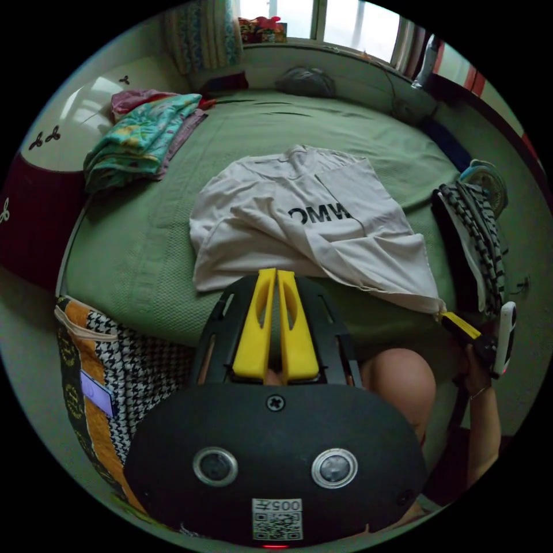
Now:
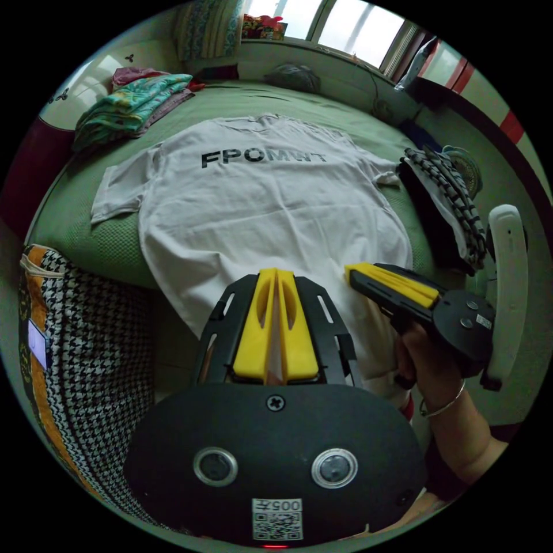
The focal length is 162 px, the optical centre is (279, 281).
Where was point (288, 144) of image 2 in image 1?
[326, 195]
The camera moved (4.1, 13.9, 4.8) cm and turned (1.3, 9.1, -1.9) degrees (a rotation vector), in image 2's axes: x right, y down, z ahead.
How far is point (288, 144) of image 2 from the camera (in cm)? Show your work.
Same point in image 1: (326, 195)
Lens distortion: too large to triangulate
Depth: about 30.5 cm
